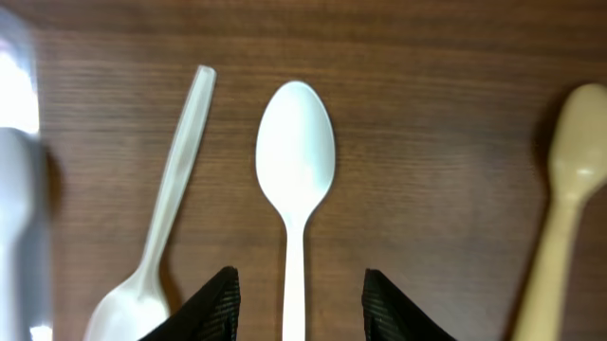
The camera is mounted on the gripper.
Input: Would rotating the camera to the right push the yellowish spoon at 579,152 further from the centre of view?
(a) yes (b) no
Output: (b)
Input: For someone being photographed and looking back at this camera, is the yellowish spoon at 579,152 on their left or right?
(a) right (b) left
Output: (b)
